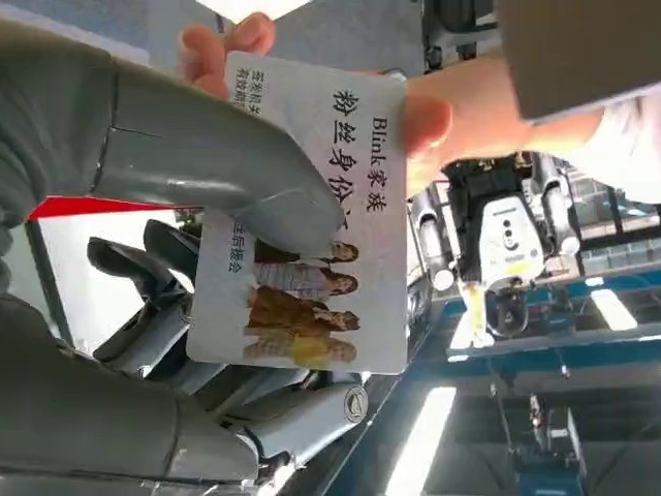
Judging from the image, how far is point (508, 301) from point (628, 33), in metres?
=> 2.071 metres
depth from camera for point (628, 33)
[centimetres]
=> 17.5 centimetres
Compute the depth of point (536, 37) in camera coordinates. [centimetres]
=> 19.1 centimetres
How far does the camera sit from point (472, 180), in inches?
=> 78.8 inches
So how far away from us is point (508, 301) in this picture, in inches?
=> 82.4 inches
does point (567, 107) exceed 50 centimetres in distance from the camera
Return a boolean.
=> false
